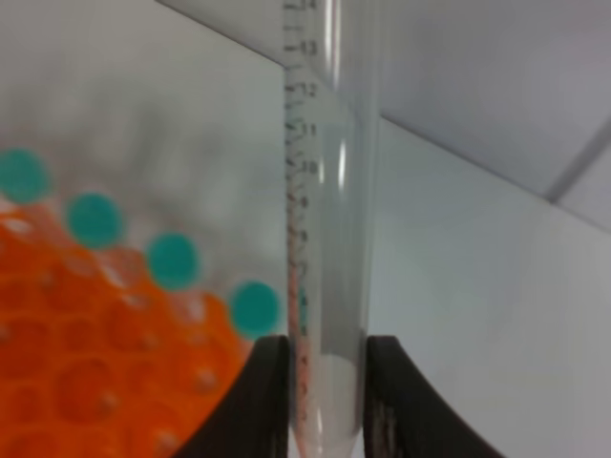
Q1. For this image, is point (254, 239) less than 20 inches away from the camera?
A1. yes

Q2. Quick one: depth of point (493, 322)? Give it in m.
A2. Looks like 0.310 metres.

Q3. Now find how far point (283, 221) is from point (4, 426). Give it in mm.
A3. Close to 164 millimetres.

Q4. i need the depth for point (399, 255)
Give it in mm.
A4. 319 millimetres.

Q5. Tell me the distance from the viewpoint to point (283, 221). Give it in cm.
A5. 32.6 centimetres from the camera.

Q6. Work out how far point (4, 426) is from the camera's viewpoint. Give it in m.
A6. 0.256 metres or so.

